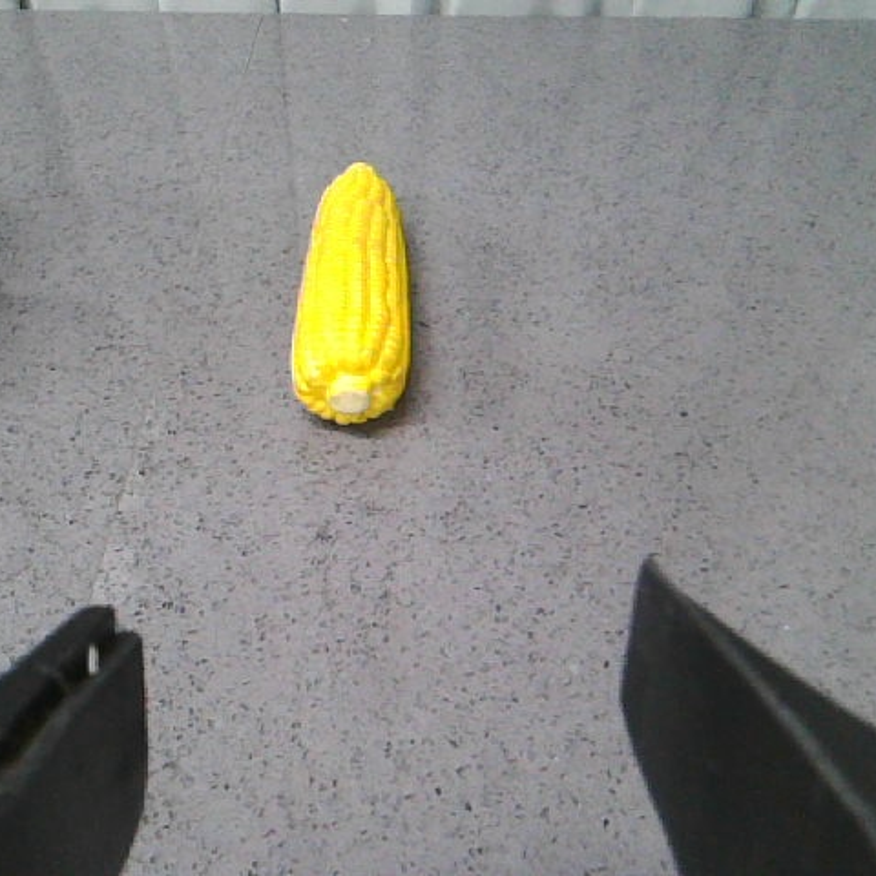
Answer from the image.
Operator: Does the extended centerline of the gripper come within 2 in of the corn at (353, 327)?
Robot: Yep.
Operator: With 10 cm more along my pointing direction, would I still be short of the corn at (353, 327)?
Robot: Yep.
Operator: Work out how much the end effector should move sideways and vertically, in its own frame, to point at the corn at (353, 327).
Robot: Left by 0.3 in / down by 0.9 in.
